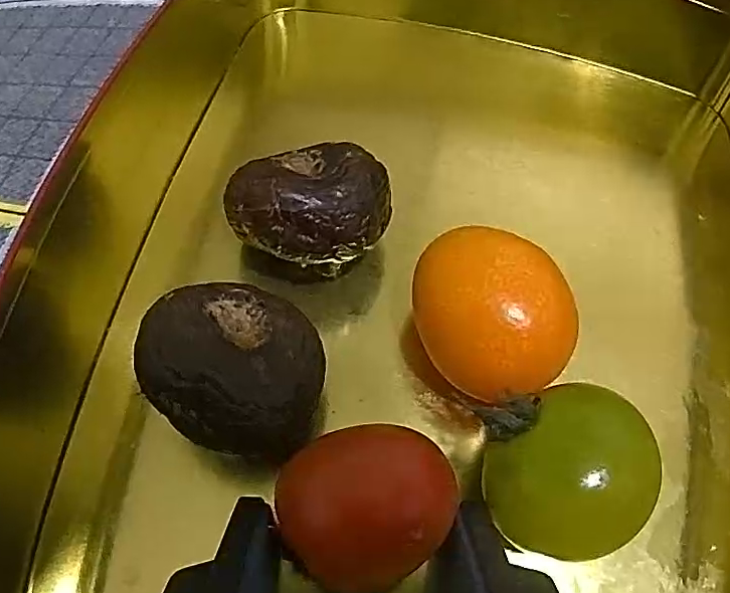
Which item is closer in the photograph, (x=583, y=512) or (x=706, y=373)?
(x=583, y=512)

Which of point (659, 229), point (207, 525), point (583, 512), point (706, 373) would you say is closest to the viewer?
point (583, 512)

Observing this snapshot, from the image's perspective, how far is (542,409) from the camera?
0.366 feet

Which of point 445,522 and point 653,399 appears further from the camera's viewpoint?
point 653,399

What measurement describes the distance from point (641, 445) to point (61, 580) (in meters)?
0.127

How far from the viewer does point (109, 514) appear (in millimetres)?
125

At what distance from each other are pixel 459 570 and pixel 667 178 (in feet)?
0.469

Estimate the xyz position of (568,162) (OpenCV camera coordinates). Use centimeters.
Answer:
(6.2, -4.2, 17.9)

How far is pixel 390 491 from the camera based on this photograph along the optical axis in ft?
0.329

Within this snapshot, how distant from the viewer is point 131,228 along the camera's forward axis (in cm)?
15.0

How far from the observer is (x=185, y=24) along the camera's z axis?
14.9 centimetres

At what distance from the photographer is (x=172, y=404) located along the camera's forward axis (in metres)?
0.109

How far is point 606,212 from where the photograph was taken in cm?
17.1

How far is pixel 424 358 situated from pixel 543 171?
0.072 meters

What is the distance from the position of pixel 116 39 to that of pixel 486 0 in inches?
5.28

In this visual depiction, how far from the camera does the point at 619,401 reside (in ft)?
0.371

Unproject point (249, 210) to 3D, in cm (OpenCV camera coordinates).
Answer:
(-2.6, -1.9, 13.6)
